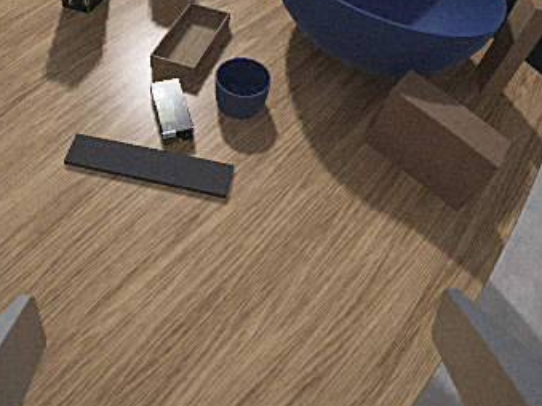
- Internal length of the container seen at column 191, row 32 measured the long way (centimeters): 9.4
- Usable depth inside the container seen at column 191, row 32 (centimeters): 1.8
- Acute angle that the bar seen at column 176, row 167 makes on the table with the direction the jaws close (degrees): 13
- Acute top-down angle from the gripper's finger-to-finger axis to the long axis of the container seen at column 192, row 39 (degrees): 68
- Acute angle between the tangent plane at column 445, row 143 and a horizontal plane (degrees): 90
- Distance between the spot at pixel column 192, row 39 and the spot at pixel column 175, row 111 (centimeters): 11.8
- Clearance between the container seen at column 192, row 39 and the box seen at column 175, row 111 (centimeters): 1.4
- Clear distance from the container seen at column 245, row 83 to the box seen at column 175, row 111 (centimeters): 2.9
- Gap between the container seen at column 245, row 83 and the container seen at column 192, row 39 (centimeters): 2.6
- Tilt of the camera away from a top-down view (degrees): 30
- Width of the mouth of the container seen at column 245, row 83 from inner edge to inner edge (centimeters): 4.9
